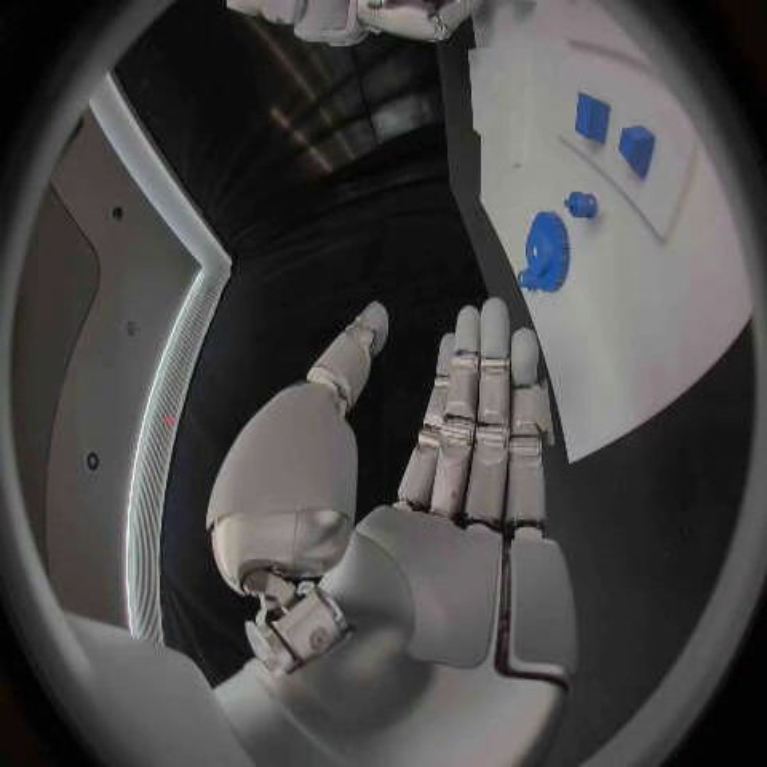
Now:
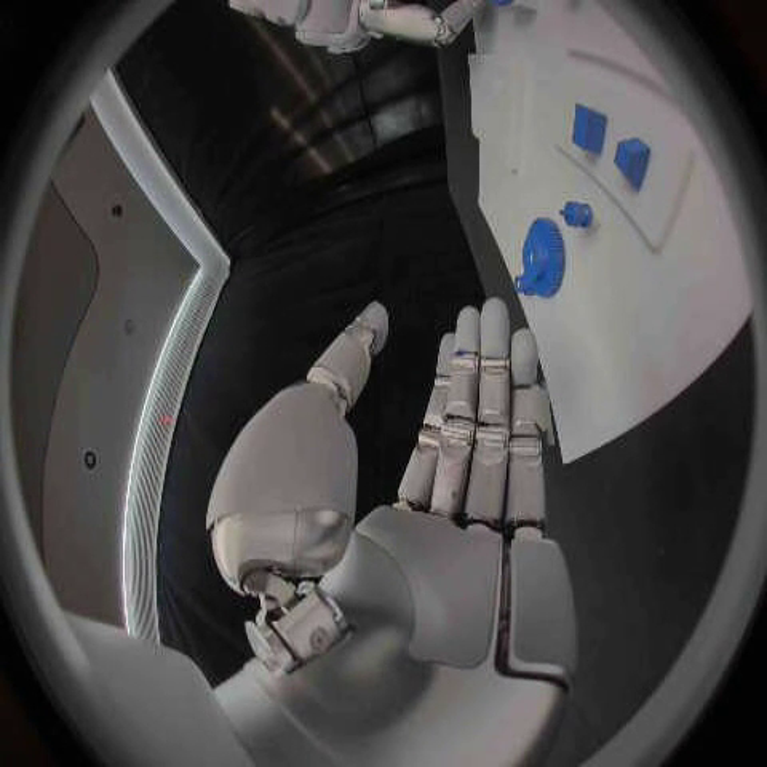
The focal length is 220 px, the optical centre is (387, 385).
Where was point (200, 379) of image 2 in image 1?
[201, 379]
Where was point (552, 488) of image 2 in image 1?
[556, 488]
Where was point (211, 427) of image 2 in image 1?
[213, 427]
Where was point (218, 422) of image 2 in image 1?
[219, 422]
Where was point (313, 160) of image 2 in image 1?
[314, 159]
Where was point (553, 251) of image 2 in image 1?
[557, 244]
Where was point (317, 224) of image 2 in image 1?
[318, 224]
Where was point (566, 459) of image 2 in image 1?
[572, 457]
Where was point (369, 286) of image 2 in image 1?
[370, 286]
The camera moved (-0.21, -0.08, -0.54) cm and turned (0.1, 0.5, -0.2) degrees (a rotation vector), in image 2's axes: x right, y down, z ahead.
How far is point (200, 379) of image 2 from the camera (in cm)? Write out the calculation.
Same point in image 1: (201, 379)
Lens distortion: too large to triangulate
Depth by eye ≈ 113.7 cm
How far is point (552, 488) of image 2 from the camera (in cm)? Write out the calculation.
Same point in image 1: (556, 488)
Lens distortion: too large to triangulate
Depth by eye ≈ 21.2 cm
